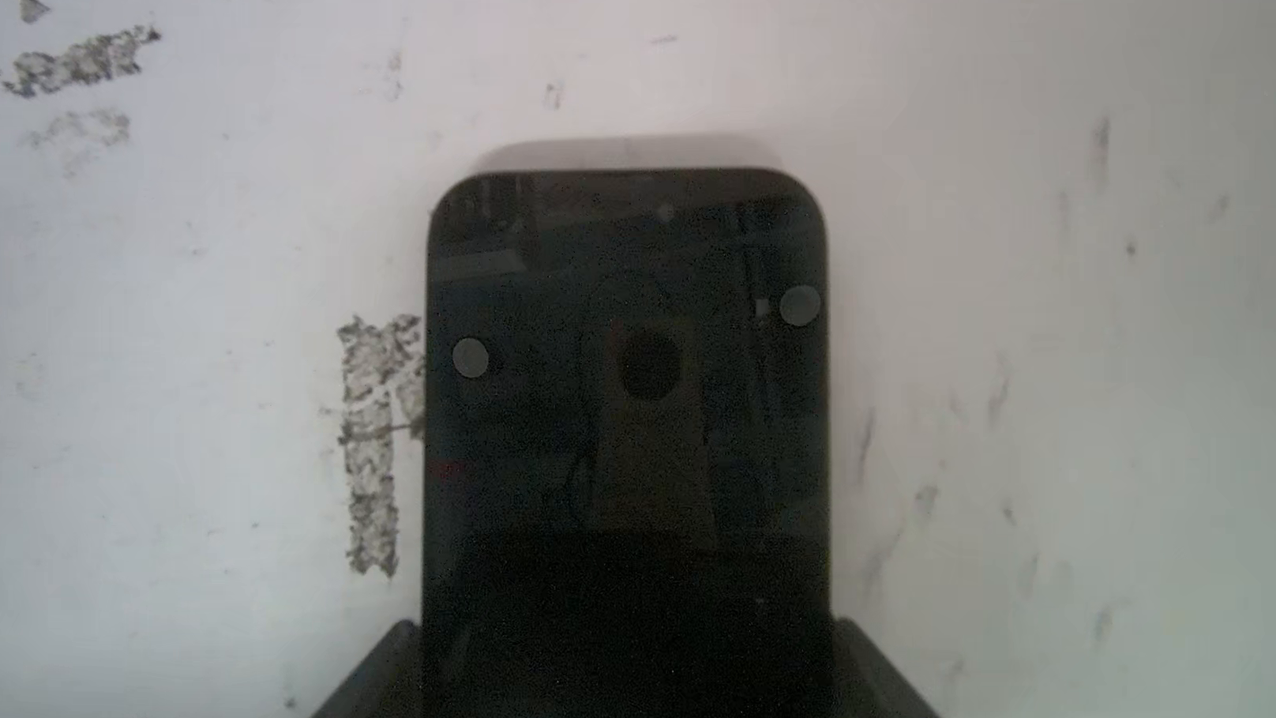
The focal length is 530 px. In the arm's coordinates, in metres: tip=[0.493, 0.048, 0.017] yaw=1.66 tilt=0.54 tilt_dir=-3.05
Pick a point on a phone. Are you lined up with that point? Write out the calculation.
Phone: pixel (632, 658)
Where the gripper would land: (621, 646)
Gap right in the picture ≈ 0.001 m
Gap up in the picture ≈ 0.001 m
Picture right, in the arm's axes = (cos(yaw), sin(yaw)) = (cos(1.66), sin(1.66)) = (-0.089, 0.996)
Picture up, in the arm's axes = (-sin(yaw), cos(yaw)) = (-0.996, -0.089)
Move = gap right × picture right + gap up × picture up = 0.001 × (-0.089, 0.996) + 0.001 × (-0.996, -0.089) = (-0.001, 0.001) m
Target = tip + move = (0.493, 0.048) + (-0.001, 0.001) = (0.492, 0.049) m
Length of the move = √((-0.001)² + 0.001²) = 0.001 m
Lined up (within 0.02 m)? 0.001 < 0.02, so yes
